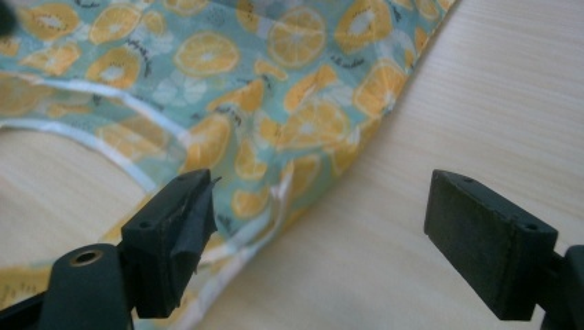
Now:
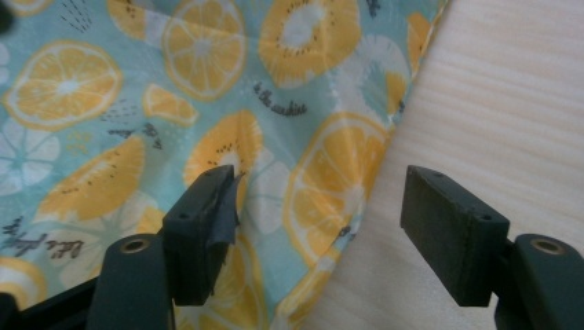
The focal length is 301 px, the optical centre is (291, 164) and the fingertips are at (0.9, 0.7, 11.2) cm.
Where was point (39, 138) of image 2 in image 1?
[193, 80]
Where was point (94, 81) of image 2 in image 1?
[223, 54]
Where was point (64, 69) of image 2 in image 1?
[204, 46]
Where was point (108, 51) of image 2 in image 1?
[232, 39]
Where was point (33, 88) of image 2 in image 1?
[188, 55]
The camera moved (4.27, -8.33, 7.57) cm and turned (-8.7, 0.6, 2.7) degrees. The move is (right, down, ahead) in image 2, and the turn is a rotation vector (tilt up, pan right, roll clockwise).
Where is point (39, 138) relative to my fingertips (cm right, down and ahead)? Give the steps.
In image 1: (193, 80)
Lens distortion: small
Corrected for the turn = (193, 80) rotated by (8.7, -0.6, -2.7) degrees = (179, 33)
Disparity in x = 179 - 39 = 140 px
Pixels from centre = 179 - 291 = -112 px
Depth = (focal length * move right - pixels from centre * move ahead) / disparity = (301 * 4.27 - (-112) * 7.57) / 140 = (1285.27 - (-847.84)) / 140 = 2133.11 / 140 = 15.2 cm
Right of the camera ~ -12.9 cm
Down from the camera ~ -1.4 cm
From the fingertips = (right, down, depth) - fingertips = (-12.9, -1.4, 15.2) - (0.9, 0.7, 11.2) = (-13.8, -2.1, 4.0) cm
Would closing now pinch that exact spot? no
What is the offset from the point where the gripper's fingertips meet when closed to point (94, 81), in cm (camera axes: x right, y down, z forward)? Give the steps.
In image 1: (223, 54)
Lens distortion: small
Corrected for the turn = (223, 54) rotated by (8.7, -0.6, -2.7) degrees = (208, 2)
Disparity in x = 208 - 94 = 114 px
Pixels from centre = 208 - 291 = -83 px
Depth = (focal length * move right - pixels from centre * move ahead) / disparity = (301 * 4.27 - (-83) * 7.57) / 114 = (1285.27 - (-628.31)) / 114 = 1913.58 / 114 = 16.8 cm
Right of the camera = (x - centre x) * depth / focal length = (94 - 291) * 16.8 / 301 = -11.0 cm
Down from the camera = (y - centre y) * depth / focal length = (81 - 164) * 16.8 / 301 = -4.6 cm
From the fingertips = (right, down, depth) - fingertips = (-11.0, -4.6, 16.8) - (0.9, 0.7, 11.2) = (-11.9, -5.3, 5.6) cm
Would closing now pinch that exact spot? no
